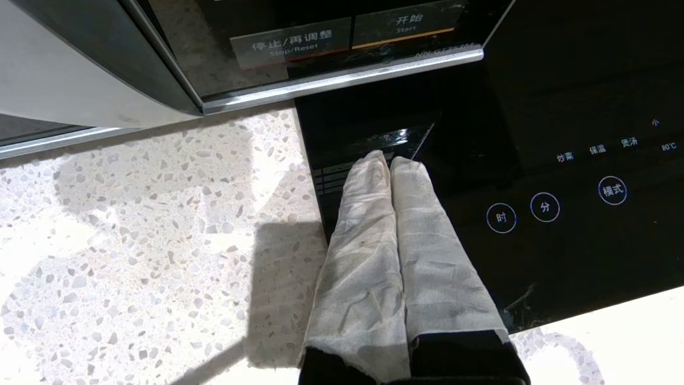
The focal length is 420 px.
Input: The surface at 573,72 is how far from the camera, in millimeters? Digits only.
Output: 188
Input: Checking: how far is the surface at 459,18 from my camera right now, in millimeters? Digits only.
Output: 129
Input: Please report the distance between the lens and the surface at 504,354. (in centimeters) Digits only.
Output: 7.0
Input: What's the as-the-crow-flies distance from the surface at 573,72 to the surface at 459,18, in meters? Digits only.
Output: 0.090
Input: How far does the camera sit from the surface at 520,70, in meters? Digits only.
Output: 0.187
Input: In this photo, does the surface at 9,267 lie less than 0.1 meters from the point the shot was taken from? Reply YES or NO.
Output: NO
